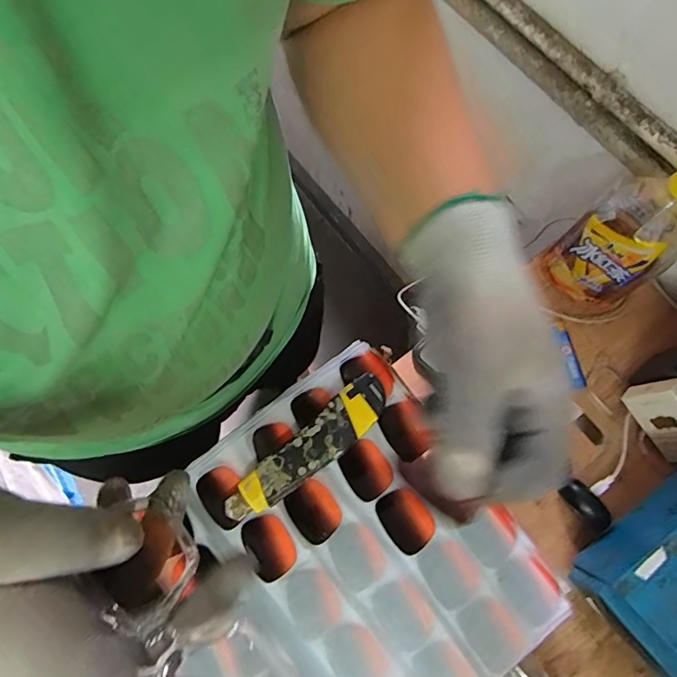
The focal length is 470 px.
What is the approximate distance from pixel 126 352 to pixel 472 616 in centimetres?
31.8

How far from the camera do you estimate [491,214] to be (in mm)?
252

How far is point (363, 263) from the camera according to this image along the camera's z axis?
4.539ft

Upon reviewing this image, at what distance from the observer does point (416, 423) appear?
0.397m

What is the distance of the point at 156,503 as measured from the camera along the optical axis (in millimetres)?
241

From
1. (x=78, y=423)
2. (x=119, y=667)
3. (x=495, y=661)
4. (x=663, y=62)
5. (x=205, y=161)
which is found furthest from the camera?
(x=663, y=62)

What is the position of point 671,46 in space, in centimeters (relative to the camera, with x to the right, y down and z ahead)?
(31.0, -27.1, 43.7)

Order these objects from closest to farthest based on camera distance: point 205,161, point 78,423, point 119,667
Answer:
point 119,667, point 205,161, point 78,423

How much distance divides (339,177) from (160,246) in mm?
1081

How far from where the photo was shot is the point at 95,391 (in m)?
0.277

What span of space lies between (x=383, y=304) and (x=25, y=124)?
1.213 metres

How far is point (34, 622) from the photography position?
175mm

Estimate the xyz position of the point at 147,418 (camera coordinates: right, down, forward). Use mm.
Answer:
(-128, 54, 316)

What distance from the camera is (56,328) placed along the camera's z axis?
22.8 cm

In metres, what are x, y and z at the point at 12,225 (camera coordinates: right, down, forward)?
(-0.139, -0.048, 0.201)

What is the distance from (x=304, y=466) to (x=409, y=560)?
0.111m

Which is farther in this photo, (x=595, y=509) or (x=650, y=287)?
(x=650, y=287)

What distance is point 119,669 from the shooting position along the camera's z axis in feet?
0.596

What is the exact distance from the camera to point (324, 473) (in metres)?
0.393

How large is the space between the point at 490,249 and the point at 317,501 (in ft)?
0.816

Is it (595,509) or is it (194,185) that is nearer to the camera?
(194,185)

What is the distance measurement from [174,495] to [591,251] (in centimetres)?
46.5

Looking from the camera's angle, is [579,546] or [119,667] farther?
[579,546]
